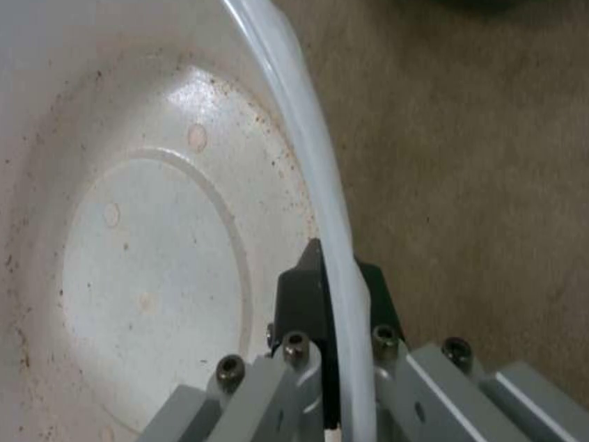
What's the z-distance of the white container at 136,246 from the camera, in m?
About 0.183 m.
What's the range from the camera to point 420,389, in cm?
About 7.8 cm.
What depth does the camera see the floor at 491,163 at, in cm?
About 63.7 cm.
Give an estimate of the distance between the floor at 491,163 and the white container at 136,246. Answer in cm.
About 65.0 cm.
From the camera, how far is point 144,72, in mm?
About 175 mm.
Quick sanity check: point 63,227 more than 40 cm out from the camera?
No.
